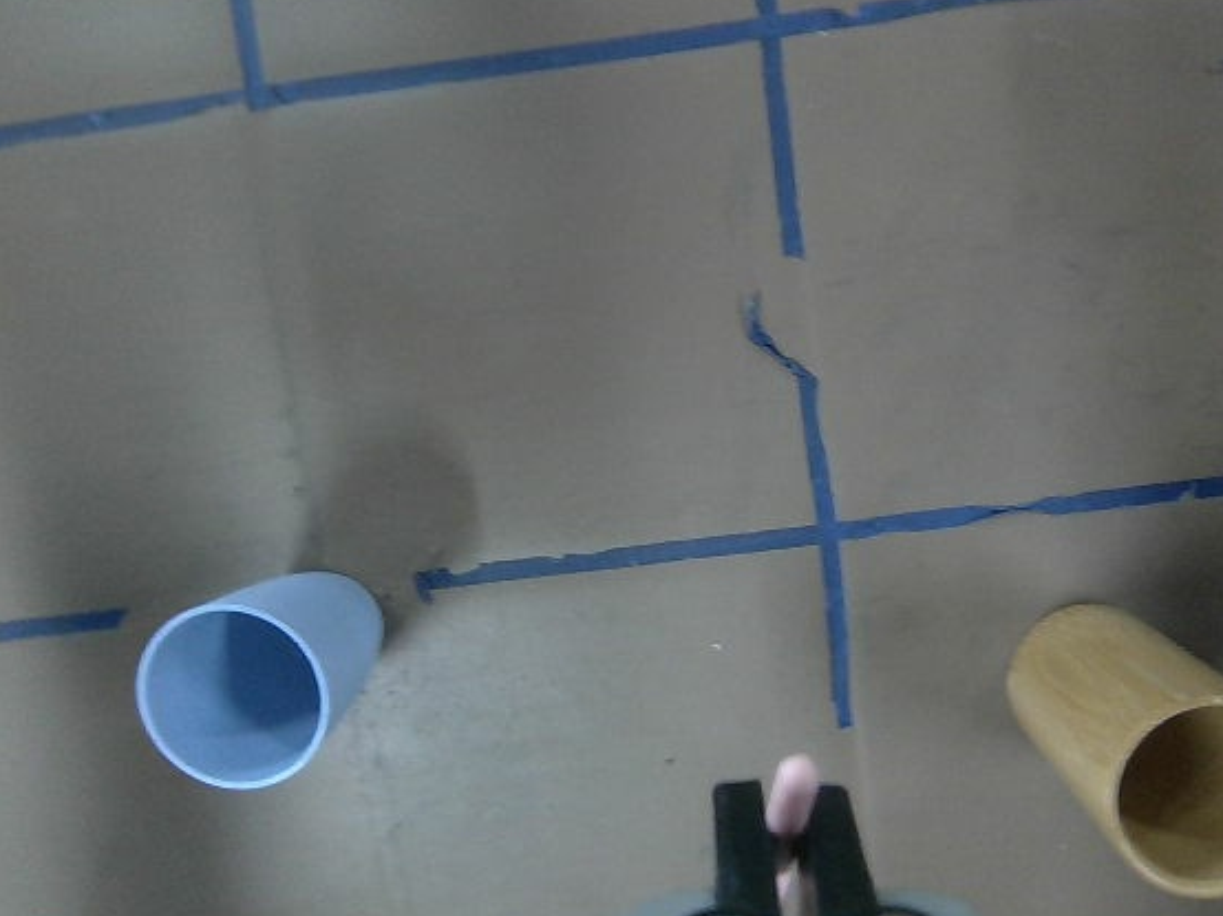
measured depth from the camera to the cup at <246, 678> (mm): 472
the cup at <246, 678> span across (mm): 108
